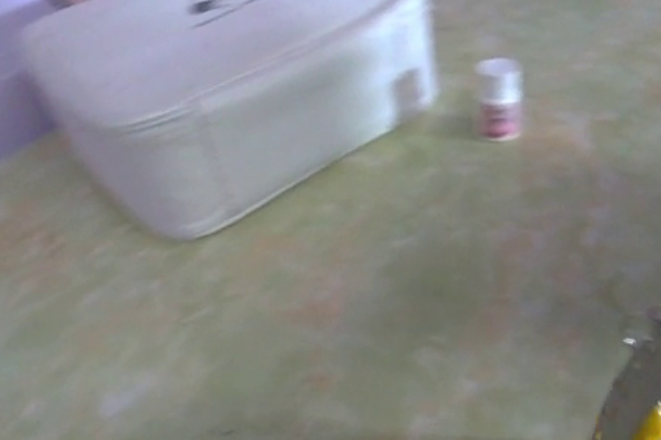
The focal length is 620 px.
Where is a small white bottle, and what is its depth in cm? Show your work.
Location: (500, 75)
Opposite edges: (499, 58), (499, 139)
Span in the image = 139 - 58 = 81 px
Real span ≈ 5.5 cm
Distance from the camera = focal length * real span / span in the image = 620 * 5.5 / 81 = 42.1 cm
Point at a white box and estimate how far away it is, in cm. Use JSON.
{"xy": [205, 85], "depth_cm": 36.2}
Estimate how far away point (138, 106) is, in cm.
35.2
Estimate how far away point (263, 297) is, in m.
0.358
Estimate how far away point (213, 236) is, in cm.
40.4
